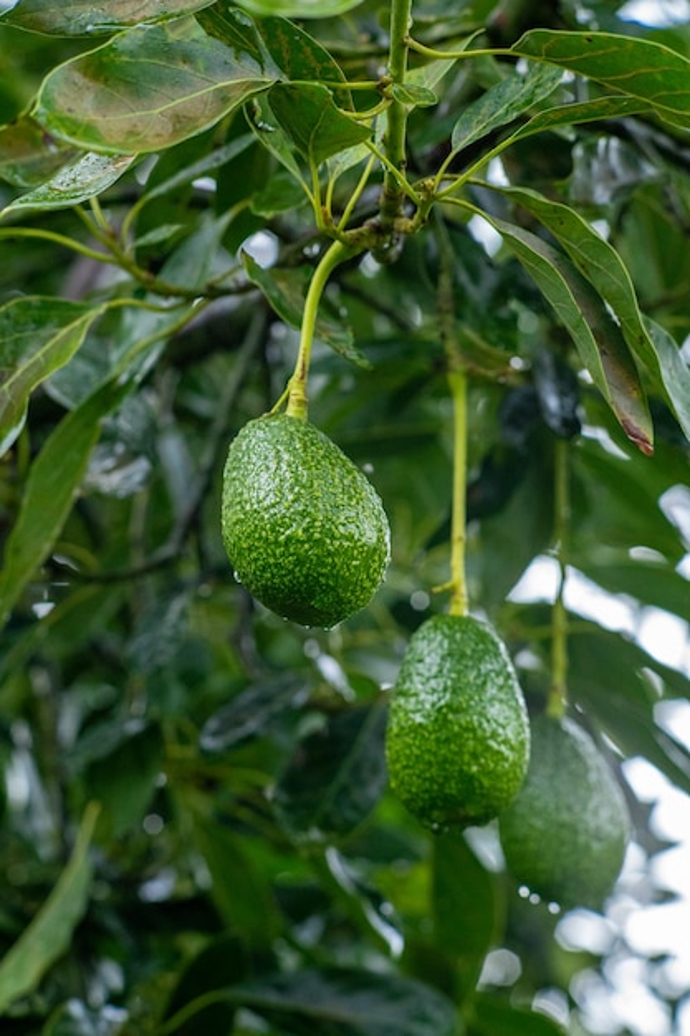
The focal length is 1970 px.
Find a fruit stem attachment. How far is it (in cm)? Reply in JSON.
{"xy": [457, 419], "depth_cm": 104.0}
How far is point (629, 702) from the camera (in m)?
1.245
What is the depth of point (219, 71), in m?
0.800
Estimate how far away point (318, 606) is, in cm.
83.0
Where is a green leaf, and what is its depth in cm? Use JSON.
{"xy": [146, 90], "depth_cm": 78.8}
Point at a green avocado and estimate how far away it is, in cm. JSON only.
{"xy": [301, 522], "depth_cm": 82.6}
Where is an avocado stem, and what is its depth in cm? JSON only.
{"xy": [560, 601], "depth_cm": 112.4}
